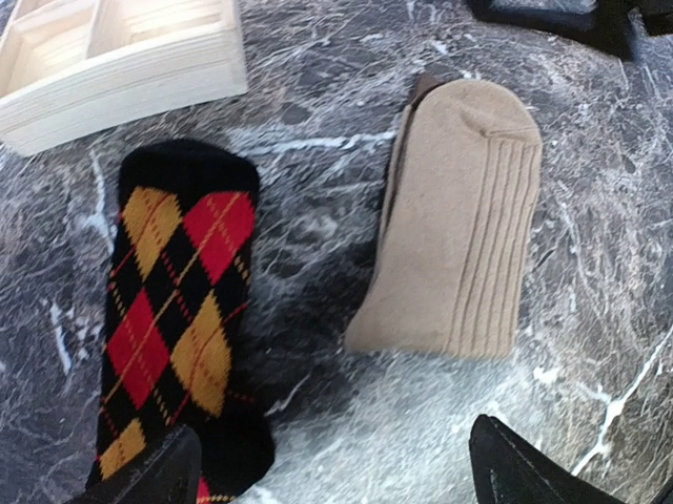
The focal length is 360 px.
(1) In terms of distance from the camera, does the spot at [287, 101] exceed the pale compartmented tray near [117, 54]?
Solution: yep
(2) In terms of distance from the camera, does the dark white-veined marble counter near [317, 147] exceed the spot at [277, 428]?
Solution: yep
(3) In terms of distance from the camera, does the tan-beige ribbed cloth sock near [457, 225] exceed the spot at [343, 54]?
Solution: nope
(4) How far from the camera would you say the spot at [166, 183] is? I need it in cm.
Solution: It's 16.8 cm away.
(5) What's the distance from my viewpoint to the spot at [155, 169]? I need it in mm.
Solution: 162 mm from the camera.
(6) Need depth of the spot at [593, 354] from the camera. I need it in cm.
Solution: Somewhere near 17.2 cm.
